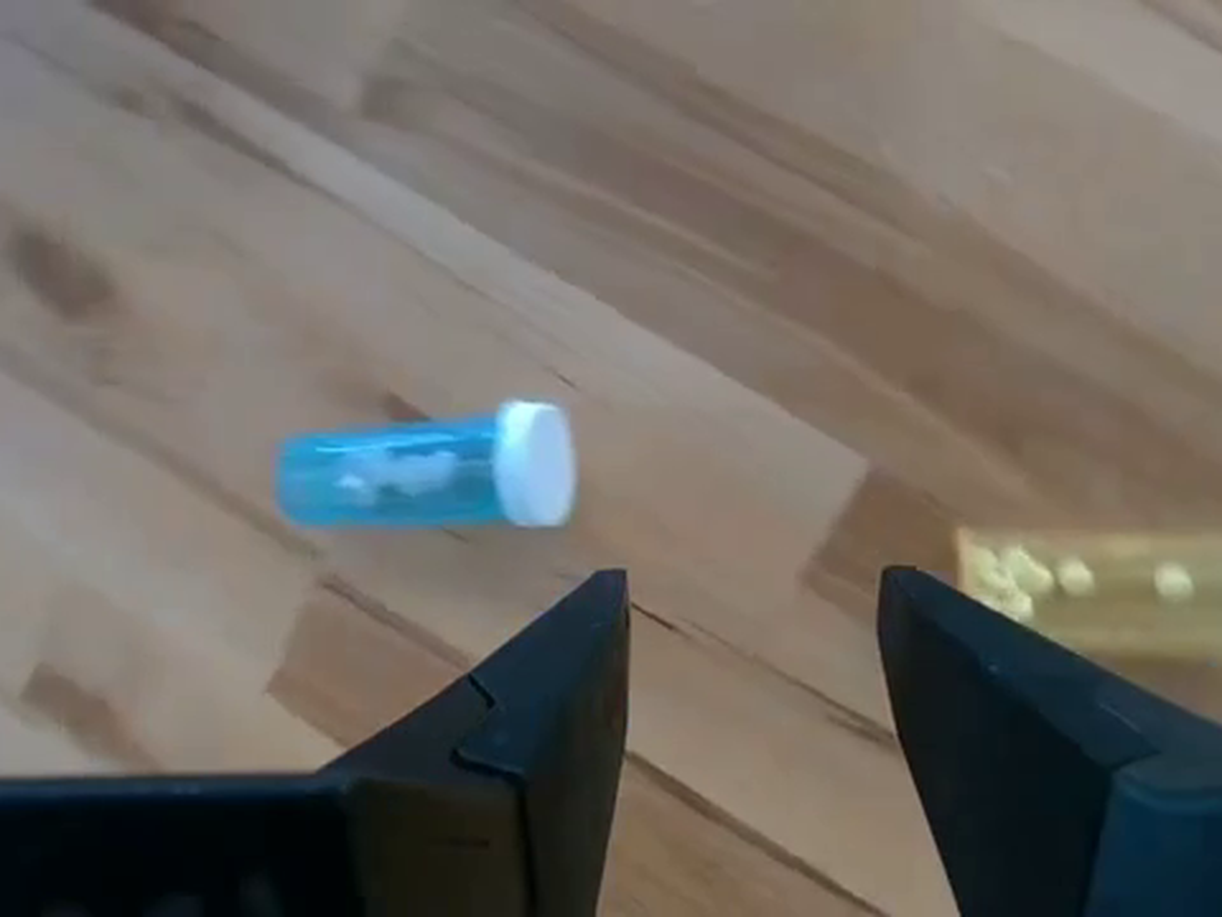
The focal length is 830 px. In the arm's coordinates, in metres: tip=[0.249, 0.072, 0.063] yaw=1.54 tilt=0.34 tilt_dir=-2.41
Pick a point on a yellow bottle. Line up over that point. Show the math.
Yellow bottle: pixel (1151, 592)
Spot straight below the gripper: (820, 509)
Error right in the picture ~ 0.068 m
Error up in the picture ~ -0.015 m
Picture right, in the arm's axes = (cos(yaw), sin(yaw)) = (cos(1.54), sin(1.54)) = (0.031, 1.000)
Picture up, in the arm's axes = (-sin(yaw), cos(yaw)) = (-1.000, 0.031)
Move = error right * picture right + error up * picture up = 0.068 * (0.031, 1.000) + (-0.015) * (-1.000, 0.031) = (0.017, 0.068) m
Goal = tip + move = (0.249, 0.072) + (0.017, 0.068) = (0.266, 0.140) m
Distance to move = sqrt(0.017**2 + 0.068**2) = 0.070 m
Lined up to begin with (within 0.02 m)? 0.070 >= 0.02, so no
